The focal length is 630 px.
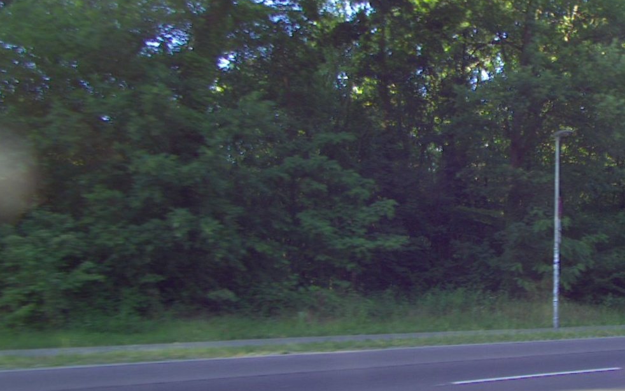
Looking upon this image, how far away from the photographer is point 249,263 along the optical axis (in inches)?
681

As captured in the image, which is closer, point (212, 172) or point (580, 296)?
point (212, 172)

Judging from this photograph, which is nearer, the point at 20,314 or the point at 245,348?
the point at 245,348

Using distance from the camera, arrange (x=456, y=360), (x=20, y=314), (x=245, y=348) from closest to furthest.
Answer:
(x=456, y=360) → (x=245, y=348) → (x=20, y=314)

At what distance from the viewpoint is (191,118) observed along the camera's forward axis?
638 inches

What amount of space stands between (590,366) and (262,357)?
4692 mm

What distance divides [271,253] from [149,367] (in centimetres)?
944

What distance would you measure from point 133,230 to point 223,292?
7.74 ft

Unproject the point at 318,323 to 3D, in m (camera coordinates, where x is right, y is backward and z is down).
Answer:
(0.15, -14.51, 2.87)

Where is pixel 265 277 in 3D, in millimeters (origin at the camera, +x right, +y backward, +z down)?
(-1228, -17129, 2151)

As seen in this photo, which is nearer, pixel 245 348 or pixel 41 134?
pixel 245 348

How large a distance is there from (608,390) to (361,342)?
467 centimetres

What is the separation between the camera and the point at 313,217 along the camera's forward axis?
56.2ft

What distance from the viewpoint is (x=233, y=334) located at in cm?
1146

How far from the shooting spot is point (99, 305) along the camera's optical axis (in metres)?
14.7

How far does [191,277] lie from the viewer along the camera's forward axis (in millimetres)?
16155

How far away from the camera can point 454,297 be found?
1757 centimetres

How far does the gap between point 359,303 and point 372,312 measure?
570 millimetres

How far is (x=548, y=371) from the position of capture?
25.7 ft

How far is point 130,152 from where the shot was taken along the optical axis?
14.2 meters

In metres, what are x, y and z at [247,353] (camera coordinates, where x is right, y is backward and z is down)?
(-0.96, -9.51, 2.30)

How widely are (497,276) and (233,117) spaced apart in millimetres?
10262

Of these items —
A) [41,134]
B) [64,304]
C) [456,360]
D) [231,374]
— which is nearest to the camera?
[231,374]
